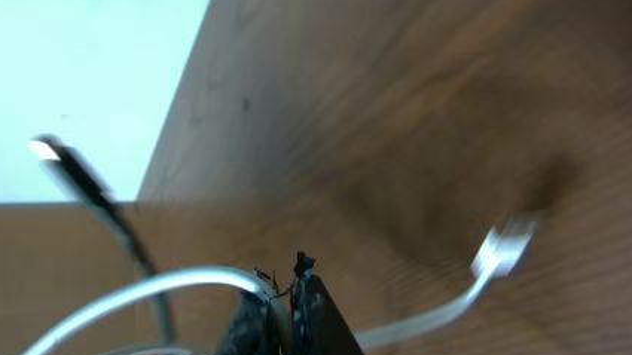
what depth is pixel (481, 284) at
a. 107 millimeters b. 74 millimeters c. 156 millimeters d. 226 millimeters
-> d
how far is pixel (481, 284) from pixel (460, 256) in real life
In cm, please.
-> 1.6 centimeters
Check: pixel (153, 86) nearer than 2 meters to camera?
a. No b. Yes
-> b
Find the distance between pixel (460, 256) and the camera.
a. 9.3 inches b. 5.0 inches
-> a
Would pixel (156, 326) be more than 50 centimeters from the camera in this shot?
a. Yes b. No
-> a
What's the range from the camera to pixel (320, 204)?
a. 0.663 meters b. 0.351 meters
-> b
